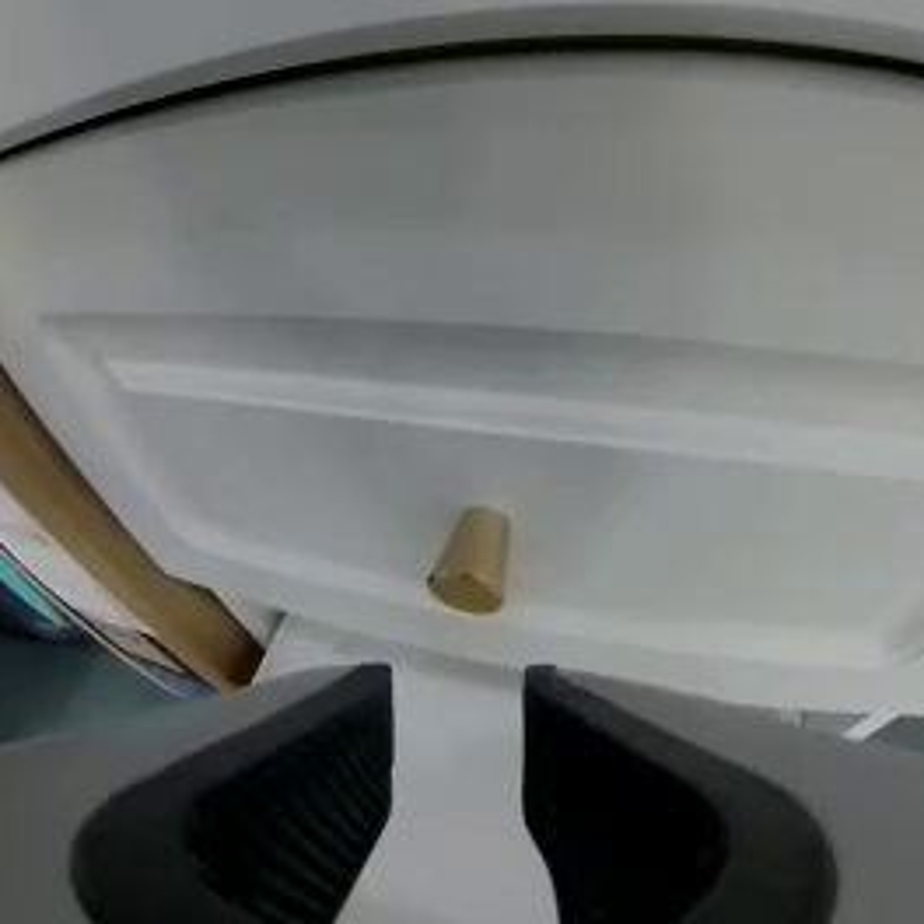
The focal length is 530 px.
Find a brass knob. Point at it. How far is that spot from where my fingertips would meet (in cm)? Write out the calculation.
Where the fingertips would meet: pixel (424, 665), depth ≈ 10.7 cm
Brass knob: pixel (470, 558), depth ≈ 12.7 cm
Forward = object depth - fingertip depth = 12.7 - 10.7 = 2.0 cm
Right of the fingertips ≈ 1.0 cm
Down from the fingertips ≈ -1.8 cm
Distance = √(forward² + right² + down²) = √(2.0² + 1.0² + (-1.8)²) = 2.9 cm
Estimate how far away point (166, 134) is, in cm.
8.6
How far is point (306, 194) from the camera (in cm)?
8.8
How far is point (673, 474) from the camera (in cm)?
11.2
